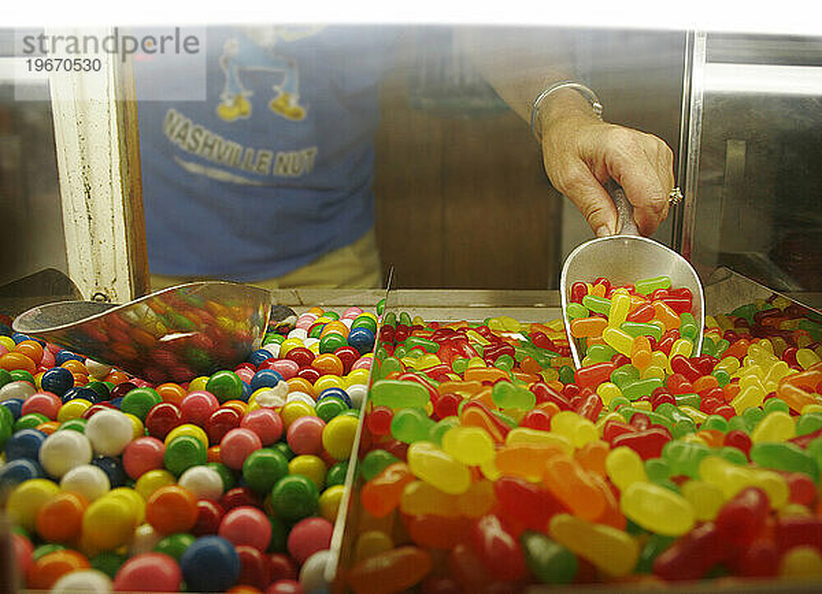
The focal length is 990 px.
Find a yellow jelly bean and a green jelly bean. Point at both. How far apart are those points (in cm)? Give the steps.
Yellow jelly bean: pixel (596, 544), depth ≈ 23.9 cm
Green jelly bean: pixel (785, 459), depth ≈ 26.2 cm
Offset in the image plane ≈ 5.7 cm
Depth offset = 26.2 - 23.9 = 2.3 cm
Total distance = sqrt(offset in the image plane^2 + depth offset^2) = sqrt(5.7^2 + 2.3^2) = 6.1 cm
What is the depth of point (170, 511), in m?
0.263
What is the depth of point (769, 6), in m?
0.358
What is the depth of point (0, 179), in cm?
39.0
